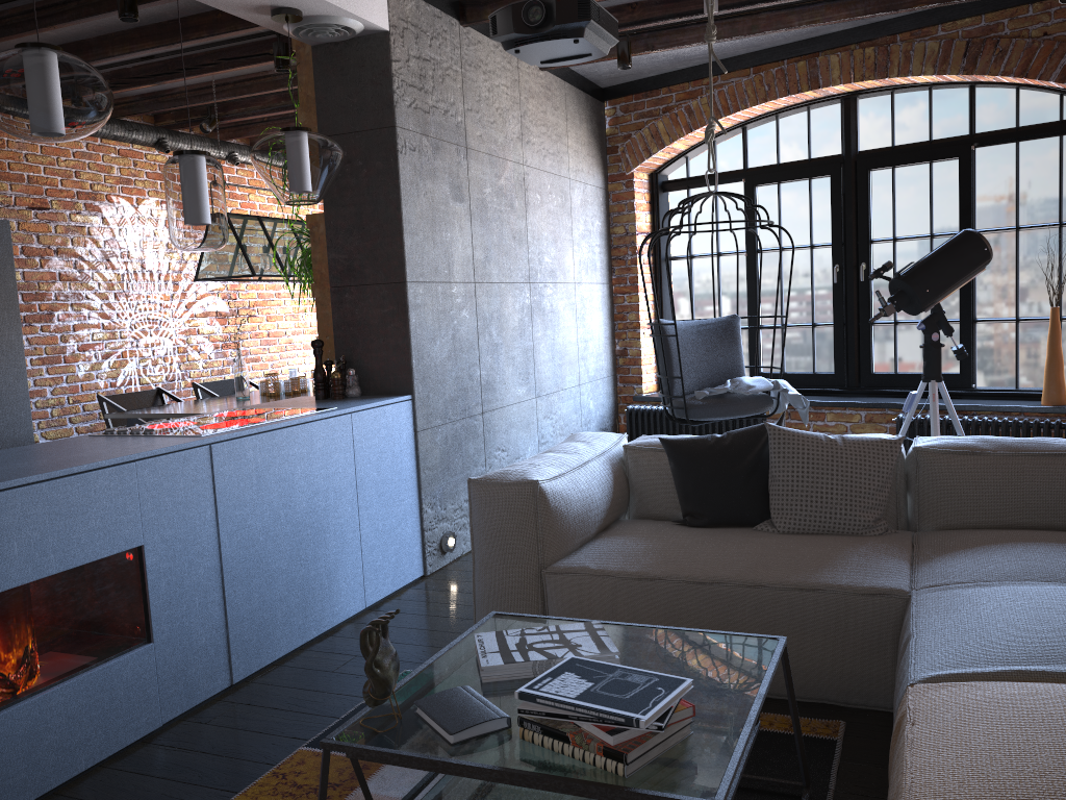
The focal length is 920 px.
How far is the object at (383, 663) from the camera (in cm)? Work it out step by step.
Endpoints: (380, 615), (382, 730)
Physical size ≈ 22.2 cm
Apparent size = √((382 - 380)² + (730 - 615)²) = 115 px
Distance = focal length × physical size / apparent size = 920 × 22.2 / 115 = 177.6 cm
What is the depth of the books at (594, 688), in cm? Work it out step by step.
Endpoints: (516, 696), (691, 680)
Physical size ≈ 32.3 cm
Apparent size = √((691 - 516)² + (696 - 680)²) = 176 px
Distance = focal length × physical size / apparent size = 920 × 32.3 / 176 = 168.8 cm
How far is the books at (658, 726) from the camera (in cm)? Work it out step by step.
Endpoints: (519, 713), (695, 706)
Physical size ≈ 32.4 cm
Apparent size = √((695 - 519)² + (713 - 706)²) = 176 px
Distance = focal length × physical size / apparent size = 920 × 32.4 / 176 = 169.4 cm
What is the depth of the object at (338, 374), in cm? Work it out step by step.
Endpoints: (337, 359), (338, 399)
Physical size ≈ 17.7 cm
Apparent size = √((338 - 337)² + (399 - 359)²) = 40 px
Distance = focal length × physical size / apparent size = 920 × 17.7 / 40 = 407.1 cm
